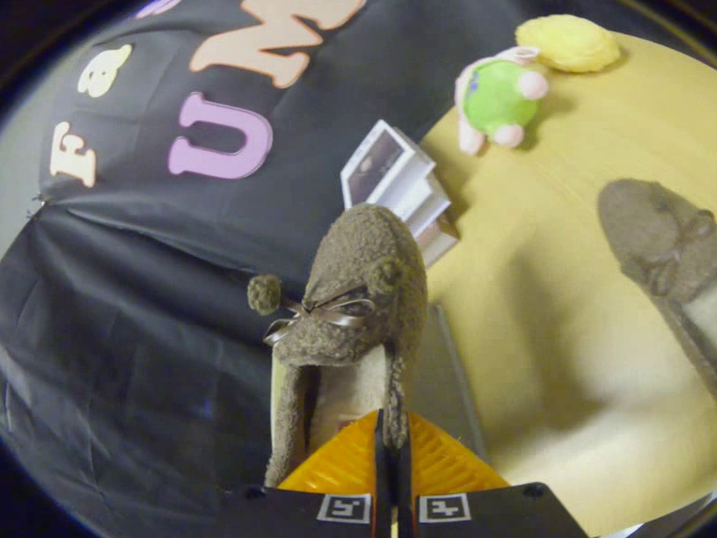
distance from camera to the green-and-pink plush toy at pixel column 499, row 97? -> Approximately 28.7 centimeters.
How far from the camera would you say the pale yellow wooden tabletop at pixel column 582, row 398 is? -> Approximately 17.7 centimeters.
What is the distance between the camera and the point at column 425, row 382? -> Approximately 26.2 centimeters.
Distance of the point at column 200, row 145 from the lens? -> Approximately 74.1 centimeters.
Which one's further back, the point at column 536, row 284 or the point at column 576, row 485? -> The point at column 536, row 284.
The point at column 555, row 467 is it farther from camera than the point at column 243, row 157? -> No.
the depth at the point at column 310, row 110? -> Approximately 69.0 centimeters.
